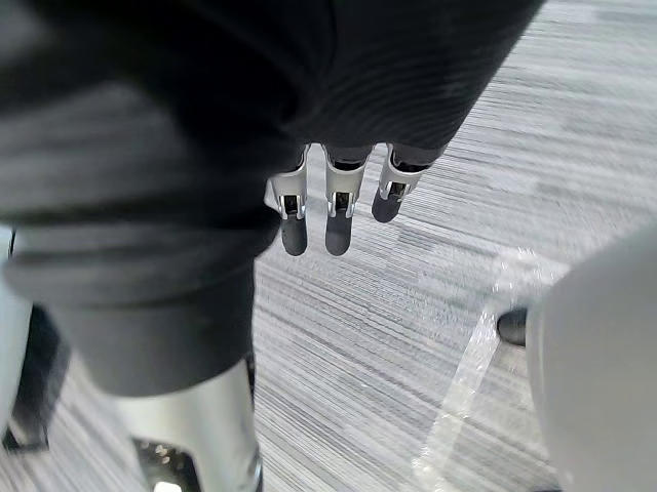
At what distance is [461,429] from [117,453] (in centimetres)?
88.6

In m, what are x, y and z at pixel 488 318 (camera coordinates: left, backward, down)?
(-0.260, -0.479, 0.092)

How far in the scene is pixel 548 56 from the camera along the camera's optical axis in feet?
1.589

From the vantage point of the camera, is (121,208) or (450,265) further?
(450,265)

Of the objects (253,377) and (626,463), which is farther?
(626,463)

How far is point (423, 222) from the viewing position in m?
0.539

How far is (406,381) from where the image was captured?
52.3 cm

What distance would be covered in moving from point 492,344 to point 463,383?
0.249 ft

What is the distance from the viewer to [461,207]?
0.514 metres

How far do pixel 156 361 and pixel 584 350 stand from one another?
215mm

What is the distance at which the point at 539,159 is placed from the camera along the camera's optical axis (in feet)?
1.554

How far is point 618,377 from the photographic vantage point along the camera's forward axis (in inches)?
6.13

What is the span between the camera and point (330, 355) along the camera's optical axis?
0.593m

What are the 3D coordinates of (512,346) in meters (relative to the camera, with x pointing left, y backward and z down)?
(-0.285, -0.459, 0.131)

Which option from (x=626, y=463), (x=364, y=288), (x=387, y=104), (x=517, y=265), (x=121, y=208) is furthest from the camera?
(x=364, y=288)

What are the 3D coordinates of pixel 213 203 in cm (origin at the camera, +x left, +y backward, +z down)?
(1.7, -4.8, -0.9)

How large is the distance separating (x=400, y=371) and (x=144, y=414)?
0.533 m

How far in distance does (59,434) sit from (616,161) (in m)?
1.549

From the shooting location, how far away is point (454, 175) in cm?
52.5

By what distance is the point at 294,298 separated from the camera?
64.7 centimetres

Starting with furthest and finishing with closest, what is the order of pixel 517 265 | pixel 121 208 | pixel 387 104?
pixel 517 265
pixel 387 104
pixel 121 208

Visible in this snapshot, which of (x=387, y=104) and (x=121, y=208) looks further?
(x=387, y=104)

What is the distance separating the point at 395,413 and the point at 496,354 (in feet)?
0.625
